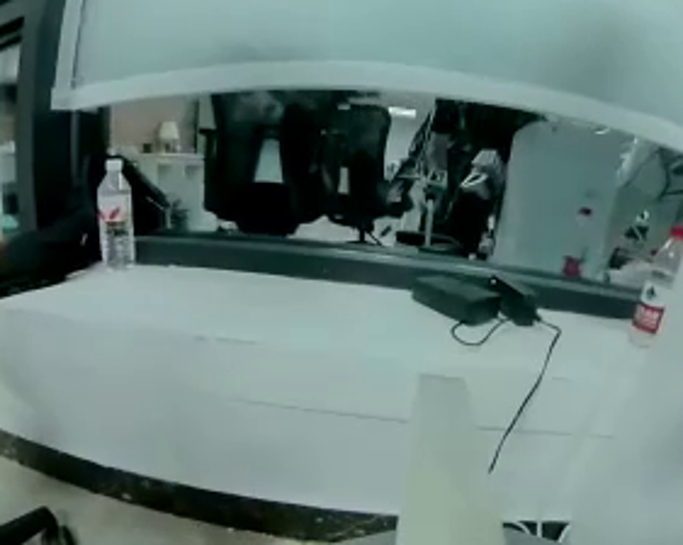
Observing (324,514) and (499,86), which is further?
(499,86)

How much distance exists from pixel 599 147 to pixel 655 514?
2.676ft

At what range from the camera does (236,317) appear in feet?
1.803

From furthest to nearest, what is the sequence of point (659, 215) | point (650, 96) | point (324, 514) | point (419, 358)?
point (659, 215), point (650, 96), point (324, 514), point (419, 358)

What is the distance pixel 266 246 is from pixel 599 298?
0.710m

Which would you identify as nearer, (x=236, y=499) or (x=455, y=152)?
(x=236, y=499)

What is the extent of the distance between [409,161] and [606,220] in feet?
1.761

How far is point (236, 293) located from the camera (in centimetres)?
65.5

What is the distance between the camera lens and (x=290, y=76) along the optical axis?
29.33 inches

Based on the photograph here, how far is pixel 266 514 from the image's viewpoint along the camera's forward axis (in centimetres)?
55.6

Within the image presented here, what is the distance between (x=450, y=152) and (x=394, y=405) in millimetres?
573

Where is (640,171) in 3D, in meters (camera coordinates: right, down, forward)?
(0.702, -0.287, 0.713)

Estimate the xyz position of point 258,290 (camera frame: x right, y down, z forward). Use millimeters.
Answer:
(-146, 30, 670)

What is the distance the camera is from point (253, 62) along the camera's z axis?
2.489 ft

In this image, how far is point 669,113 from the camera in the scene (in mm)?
573

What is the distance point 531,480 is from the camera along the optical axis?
0.437 metres

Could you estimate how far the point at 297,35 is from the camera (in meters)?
0.730

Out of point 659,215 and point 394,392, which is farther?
point 659,215

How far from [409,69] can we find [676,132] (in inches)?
22.67

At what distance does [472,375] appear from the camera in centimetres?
42.4

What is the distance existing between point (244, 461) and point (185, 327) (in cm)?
22.0

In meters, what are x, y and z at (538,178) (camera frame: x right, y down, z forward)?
(0.464, -0.248, 0.817)

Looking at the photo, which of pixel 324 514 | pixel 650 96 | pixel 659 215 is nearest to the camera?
pixel 324 514
